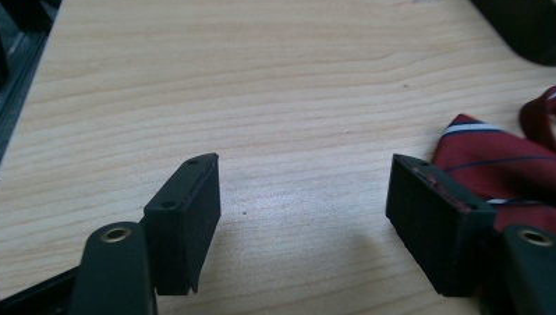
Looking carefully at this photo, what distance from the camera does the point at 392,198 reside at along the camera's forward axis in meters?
0.10

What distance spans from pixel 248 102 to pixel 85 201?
8.1 centimetres

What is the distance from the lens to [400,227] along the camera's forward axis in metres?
0.10

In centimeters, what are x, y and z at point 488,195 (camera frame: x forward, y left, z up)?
(11.7, -8.1, -1.5)

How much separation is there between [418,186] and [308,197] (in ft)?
0.16

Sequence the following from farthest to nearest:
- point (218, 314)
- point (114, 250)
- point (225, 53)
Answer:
point (225, 53), point (218, 314), point (114, 250)

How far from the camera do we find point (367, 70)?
16.5cm

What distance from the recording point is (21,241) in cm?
10.7

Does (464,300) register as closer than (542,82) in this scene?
Yes

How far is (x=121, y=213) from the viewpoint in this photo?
114 millimetres

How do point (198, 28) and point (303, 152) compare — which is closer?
point (303, 152)

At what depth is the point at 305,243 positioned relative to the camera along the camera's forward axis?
0.369 feet

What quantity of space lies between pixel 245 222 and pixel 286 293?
29 mm

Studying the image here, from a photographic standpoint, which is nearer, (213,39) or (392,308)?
(392,308)

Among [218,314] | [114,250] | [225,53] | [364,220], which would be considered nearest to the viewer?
[114,250]

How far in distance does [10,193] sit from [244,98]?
10.3 centimetres

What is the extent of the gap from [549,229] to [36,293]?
0.15 m

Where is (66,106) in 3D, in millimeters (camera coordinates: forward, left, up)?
(140, 99, 24)

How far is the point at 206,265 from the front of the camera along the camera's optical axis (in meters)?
0.11

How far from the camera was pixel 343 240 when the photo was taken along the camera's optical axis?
11.4 centimetres

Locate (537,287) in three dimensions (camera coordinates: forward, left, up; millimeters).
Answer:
(51, -44, -22)

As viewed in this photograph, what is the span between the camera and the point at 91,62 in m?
0.16

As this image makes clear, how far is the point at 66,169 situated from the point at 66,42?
0.08 meters
